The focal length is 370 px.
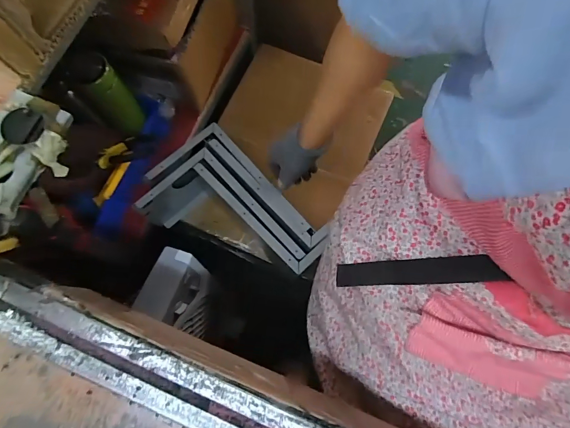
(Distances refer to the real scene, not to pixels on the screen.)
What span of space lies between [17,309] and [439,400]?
37.3 centimetres

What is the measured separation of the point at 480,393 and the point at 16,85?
0.528 meters

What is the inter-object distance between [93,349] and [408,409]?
11.53 inches

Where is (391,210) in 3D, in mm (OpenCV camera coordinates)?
(105, -3, 362)

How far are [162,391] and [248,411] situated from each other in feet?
0.215

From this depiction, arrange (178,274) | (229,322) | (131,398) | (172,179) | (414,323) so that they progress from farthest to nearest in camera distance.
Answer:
(229,322), (172,179), (178,274), (414,323), (131,398)

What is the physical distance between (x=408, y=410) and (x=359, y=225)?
0.187m

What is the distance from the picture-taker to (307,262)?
1.958 ft

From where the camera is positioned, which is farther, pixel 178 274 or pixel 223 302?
pixel 223 302

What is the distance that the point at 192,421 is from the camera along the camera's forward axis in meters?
0.267

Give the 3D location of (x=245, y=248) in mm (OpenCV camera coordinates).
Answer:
(-82, 72, 761)

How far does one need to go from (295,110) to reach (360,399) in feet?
1.875

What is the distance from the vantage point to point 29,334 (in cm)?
28.0

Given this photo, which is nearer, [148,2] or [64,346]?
[64,346]

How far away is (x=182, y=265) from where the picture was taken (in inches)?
22.02

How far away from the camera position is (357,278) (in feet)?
1.245

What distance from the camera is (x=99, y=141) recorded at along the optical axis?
0.659 metres

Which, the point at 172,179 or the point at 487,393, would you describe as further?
the point at 172,179

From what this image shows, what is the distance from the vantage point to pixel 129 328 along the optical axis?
29.1 cm

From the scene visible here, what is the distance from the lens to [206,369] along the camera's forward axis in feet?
0.917

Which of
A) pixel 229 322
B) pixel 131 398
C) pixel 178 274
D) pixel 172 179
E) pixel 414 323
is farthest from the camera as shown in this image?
pixel 229 322

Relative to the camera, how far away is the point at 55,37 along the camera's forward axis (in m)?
0.334

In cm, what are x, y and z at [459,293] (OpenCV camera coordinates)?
(15.8, 7.2, 33.5)
